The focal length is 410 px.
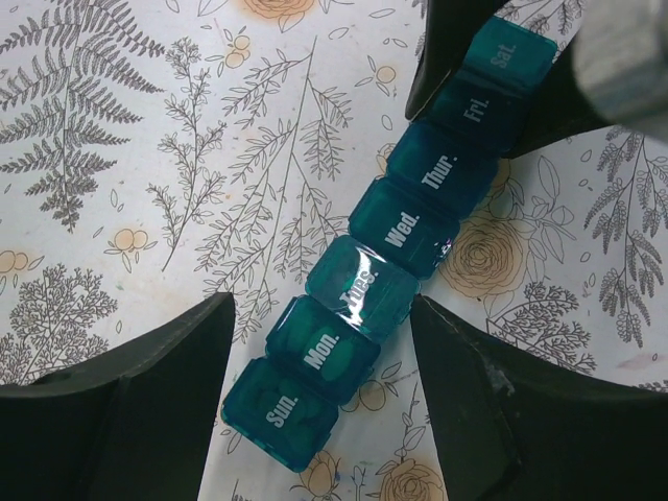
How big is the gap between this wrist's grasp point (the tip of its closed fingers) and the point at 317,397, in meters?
0.035

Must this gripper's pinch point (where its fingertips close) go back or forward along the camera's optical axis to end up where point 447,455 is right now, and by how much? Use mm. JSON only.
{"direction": "back", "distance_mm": 44}

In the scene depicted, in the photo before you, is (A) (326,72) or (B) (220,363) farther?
(A) (326,72)

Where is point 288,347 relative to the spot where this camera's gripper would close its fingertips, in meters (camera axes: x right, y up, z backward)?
(-0.012, -0.017, -0.003)

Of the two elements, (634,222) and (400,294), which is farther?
(634,222)

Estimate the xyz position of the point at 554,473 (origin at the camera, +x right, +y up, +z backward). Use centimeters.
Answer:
(3.4, -3.3, -6.1)

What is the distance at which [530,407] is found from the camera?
0.208 feet

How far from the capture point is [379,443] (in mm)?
170

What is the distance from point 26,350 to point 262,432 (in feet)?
0.405

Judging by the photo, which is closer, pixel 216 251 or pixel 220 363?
pixel 220 363

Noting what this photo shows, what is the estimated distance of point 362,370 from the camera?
153 millimetres

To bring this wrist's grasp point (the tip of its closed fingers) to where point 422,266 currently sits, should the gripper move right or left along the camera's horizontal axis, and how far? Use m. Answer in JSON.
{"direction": "right", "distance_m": 0.039}

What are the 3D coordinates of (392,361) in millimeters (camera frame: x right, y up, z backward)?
(29, -46, -176)

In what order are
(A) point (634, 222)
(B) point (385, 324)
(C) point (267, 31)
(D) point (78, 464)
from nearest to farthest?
1. (D) point (78, 464)
2. (B) point (385, 324)
3. (A) point (634, 222)
4. (C) point (267, 31)

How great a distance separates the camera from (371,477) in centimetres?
16.8

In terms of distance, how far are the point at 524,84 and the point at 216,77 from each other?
144mm

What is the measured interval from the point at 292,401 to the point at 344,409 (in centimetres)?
3.4

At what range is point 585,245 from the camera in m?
0.179

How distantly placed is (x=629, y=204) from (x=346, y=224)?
0.419 feet

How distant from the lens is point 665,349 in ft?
0.557

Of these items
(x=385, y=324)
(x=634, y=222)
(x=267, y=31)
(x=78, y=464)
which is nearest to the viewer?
(x=78, y=464)

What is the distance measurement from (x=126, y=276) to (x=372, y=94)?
0.476 feet

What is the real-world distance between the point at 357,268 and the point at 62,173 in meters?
0.157

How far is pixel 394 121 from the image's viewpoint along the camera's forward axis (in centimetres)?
19.5

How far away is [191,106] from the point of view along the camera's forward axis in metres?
0.203

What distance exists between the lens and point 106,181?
199 mm

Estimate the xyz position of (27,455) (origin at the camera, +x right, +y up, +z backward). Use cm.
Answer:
(-3.8, -2.6, -5.2)
